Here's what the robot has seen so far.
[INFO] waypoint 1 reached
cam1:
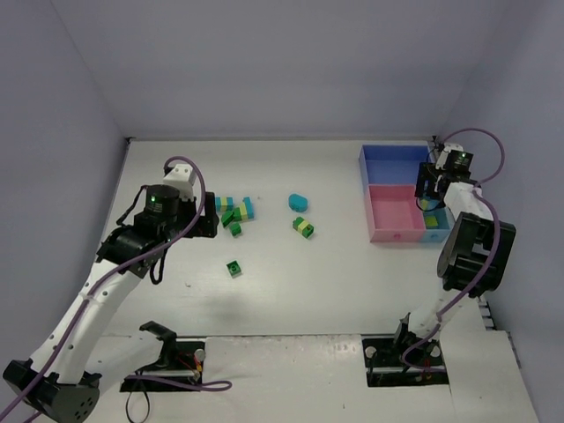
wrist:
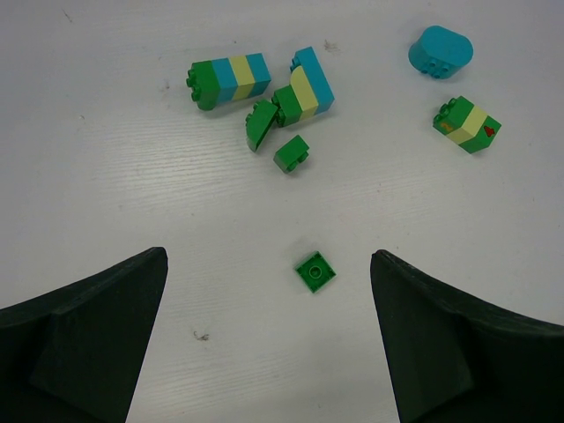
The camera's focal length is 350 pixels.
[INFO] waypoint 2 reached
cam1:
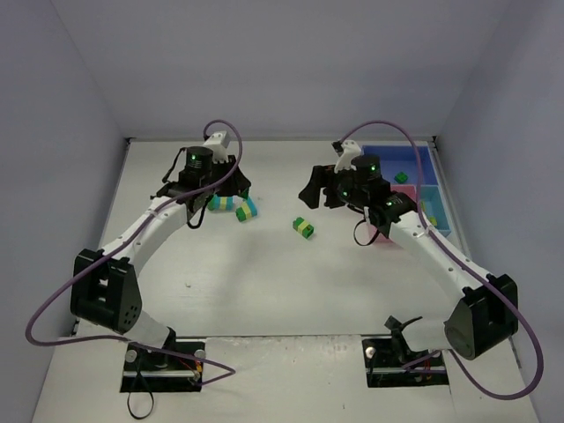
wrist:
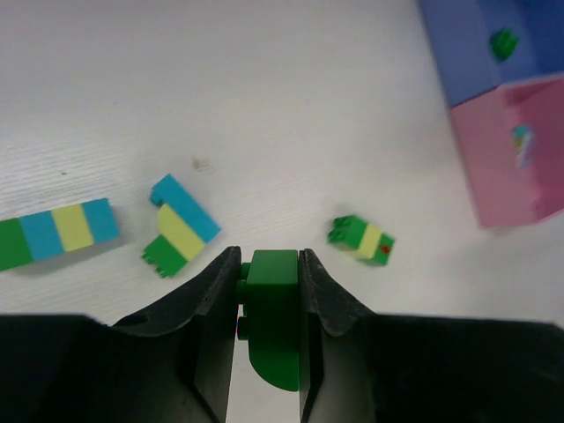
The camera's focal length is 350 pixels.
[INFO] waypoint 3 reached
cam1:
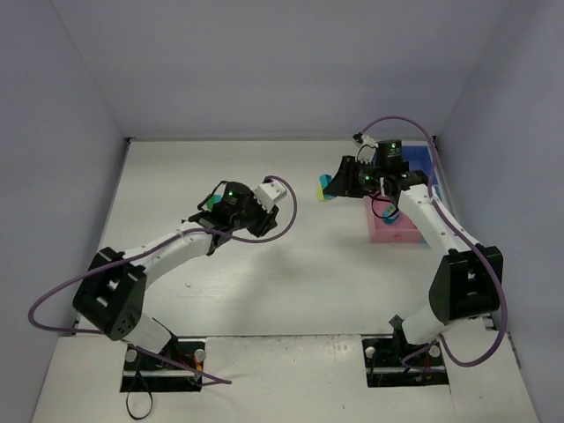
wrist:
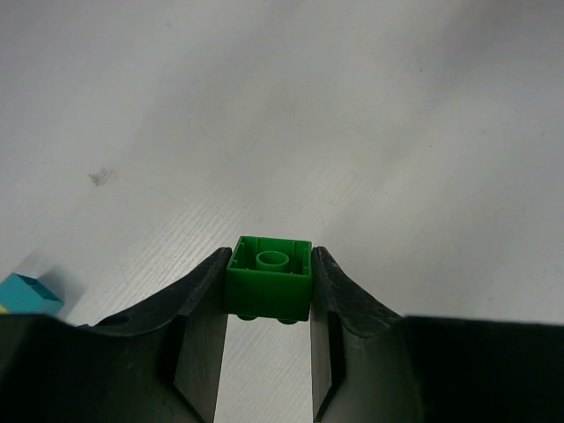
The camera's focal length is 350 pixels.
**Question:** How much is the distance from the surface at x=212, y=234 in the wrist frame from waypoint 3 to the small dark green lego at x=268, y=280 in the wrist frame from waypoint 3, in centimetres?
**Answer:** 15.0

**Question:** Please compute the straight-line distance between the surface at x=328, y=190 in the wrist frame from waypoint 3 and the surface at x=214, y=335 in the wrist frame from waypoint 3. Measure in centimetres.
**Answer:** 17.5

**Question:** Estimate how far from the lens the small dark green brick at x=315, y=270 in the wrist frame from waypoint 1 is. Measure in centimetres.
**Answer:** 36.5

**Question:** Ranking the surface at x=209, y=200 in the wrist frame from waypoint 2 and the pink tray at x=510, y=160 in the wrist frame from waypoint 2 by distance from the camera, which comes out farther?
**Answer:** pink tray at x=510, y=160 in the wrist frame from waypoint 2

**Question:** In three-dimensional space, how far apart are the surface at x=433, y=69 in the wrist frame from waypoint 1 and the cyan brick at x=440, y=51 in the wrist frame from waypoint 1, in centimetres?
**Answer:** 2.2

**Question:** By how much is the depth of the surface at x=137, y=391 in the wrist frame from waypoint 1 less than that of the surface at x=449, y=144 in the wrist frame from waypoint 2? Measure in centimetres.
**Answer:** 10.1

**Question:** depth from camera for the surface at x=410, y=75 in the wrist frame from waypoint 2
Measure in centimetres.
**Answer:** 43.4

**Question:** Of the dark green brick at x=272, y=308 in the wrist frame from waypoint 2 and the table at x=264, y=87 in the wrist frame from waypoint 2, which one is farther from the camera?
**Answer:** table

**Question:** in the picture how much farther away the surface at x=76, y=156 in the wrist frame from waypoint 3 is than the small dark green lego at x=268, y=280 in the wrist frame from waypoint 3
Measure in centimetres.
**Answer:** 15.4

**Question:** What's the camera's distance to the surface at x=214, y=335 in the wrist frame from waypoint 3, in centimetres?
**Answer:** 10.8

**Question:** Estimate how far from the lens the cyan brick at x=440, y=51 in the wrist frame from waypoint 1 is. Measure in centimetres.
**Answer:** 37.6

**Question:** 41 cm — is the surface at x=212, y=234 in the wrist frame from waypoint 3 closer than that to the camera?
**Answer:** Yes

